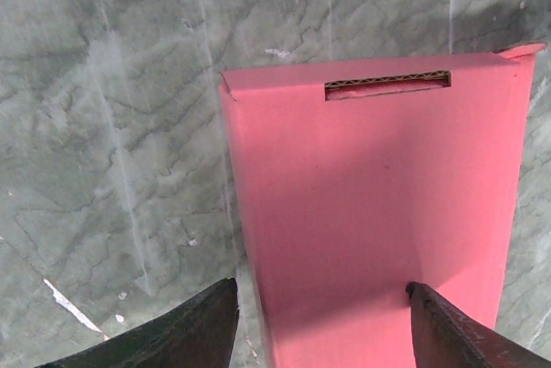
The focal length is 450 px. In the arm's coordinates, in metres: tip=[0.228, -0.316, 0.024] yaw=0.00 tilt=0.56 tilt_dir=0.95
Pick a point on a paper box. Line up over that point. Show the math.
Paper box: at (376, 141)
Spot straight below the gripper: (322, 289)
Error right in the image ≈ 0.011 m
Error up in the image ≈ 0.052 m
Image right, in the arm's axes = (cos(yaw), sin(yaw)) = (cos(0.00), sin(0.00)) = (1.000, 0.000)
Image up, in the arm's axes = (-sin(yaw), cos(yaw)) = (0.000, 1.000)
Move = error right * image right + error up * image up = 0.011 * (1.000, 0.000) + 0.052 * (0.000, 1.000) = (0.011, 0.052) m
Goal = tip + move = (0.228, -0.316) + (0.011, 0.052) = (0.239, -0.264) m
Length of the move = sqrt(0.011^2 + 0.052^2) = 0.053 m
Lined up to begin with (within 0.02 m)? 0.053 >= 0.02, so no
